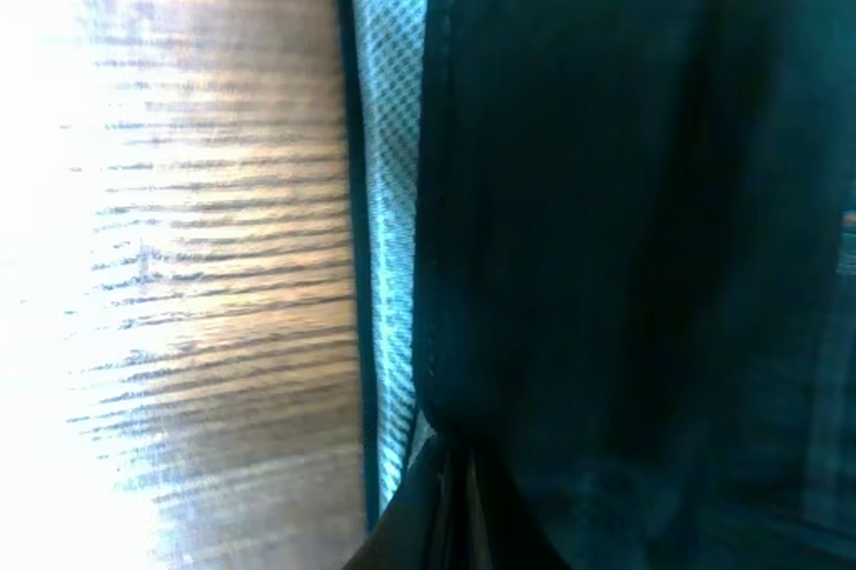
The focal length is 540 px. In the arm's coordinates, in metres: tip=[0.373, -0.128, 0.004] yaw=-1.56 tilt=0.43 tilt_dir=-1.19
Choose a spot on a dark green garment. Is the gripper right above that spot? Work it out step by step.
Dark green garment: at (706, 335)
Spot straight below the gripper: (442, 436)
Gap right in the picture ≈ 0.062 m
Gap up in the picture ≈ 0.011 m
Picture right, in the arm's axes = (cos(yaw), sin(yaw)) = (cos(-1.56), sin(-1.56)) = (0.011, -1.000)
Picture up, in the arm's axes = (-sin(yaw), cos(yaw)) = (1.000, 0.011)
Move = gap right × picture right + gap up × picture up = 0.062 × (0.011, -1.000) + 0.011 × (1.000, 0.011) = (0.012, -0.062) m
New position = tip + move = (0.373, -0.128) + (0.012, -0.062) = (0.385, -0.190) m
Length of the move = √(0.012² + (-0.062)²) = 0.063 m
Lined up (within 0.02 m)? 0.063 ≥ 0.02, so no
